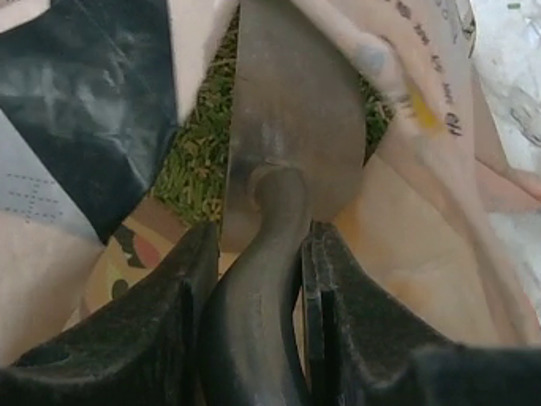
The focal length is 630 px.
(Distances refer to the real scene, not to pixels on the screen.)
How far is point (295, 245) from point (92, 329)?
0.054 metres

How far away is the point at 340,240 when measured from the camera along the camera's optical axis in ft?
0.419

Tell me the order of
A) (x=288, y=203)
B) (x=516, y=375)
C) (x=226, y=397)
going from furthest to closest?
(x=288, y=203), (x=226, y=397), (x=516, y=375)

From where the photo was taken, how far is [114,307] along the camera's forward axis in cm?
9.5

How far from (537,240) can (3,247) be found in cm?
22.5

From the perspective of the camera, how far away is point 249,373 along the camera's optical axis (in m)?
0.097

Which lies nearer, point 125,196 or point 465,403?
point 465,403

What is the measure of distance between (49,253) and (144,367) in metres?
0.053

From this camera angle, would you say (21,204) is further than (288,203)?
No

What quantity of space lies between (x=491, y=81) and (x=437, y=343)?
211 millimetres

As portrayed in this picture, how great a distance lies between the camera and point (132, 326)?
0.286ft

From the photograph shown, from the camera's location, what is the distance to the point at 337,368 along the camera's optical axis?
0.275 feet

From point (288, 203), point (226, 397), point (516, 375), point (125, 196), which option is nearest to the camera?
point (516, 375)

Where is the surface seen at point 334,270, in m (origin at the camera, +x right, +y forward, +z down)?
(0.011, 0.109, 0.012)

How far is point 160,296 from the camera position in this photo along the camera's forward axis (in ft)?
0.321

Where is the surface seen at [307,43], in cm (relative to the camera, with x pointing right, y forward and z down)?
(1.0, 17.2, -4.5)

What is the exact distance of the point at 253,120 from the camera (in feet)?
0.529

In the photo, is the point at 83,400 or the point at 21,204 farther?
the point at 21,204

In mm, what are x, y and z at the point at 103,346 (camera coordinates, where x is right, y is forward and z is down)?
(-21, 79, 18)

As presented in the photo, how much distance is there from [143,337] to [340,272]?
39 mm

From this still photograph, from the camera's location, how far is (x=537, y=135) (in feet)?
0.856

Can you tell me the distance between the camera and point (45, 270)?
0.378 ft

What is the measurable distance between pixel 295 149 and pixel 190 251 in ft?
0.185
